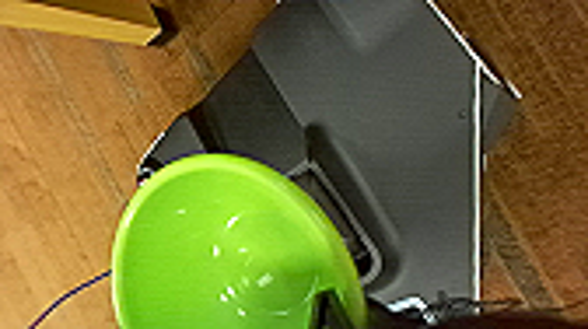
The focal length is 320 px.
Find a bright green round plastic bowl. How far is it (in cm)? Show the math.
Location: (229, 250)
Edge pixels: (117, 241), (337, 241)
Size in the image = 337 - 117 = 220 px
Physical size ≈ 10.1 cm
Distance from the camera = focal length * physical size / size in the image = 320 * 10.1 / 220 = 14.7 cm
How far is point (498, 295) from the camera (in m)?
0.662
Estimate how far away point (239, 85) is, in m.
0.563
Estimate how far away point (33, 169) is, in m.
1.415
